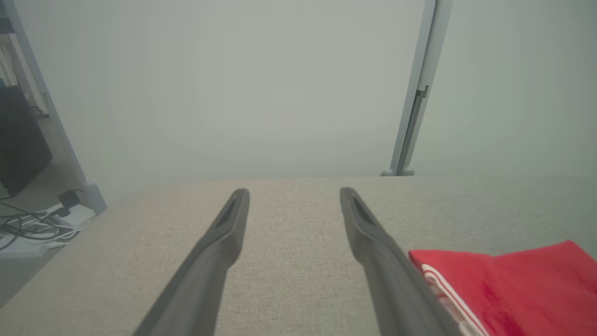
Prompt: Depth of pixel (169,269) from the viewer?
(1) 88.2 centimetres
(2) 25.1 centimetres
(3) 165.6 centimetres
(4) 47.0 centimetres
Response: (2)

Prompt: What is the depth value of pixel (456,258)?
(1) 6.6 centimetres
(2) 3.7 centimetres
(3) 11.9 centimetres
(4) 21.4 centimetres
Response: (4)

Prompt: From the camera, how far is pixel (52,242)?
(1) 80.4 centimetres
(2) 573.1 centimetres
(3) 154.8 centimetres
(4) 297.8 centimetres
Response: (1)

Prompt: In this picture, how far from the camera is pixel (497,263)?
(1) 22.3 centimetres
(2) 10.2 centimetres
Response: (1)

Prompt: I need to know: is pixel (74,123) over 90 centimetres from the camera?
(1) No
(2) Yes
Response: (1)

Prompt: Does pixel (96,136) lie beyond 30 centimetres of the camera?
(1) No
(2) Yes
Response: (2)

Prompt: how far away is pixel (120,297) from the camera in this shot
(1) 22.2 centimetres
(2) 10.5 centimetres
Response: (1)

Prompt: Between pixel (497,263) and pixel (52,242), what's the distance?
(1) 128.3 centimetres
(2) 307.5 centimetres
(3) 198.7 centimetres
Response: (1)

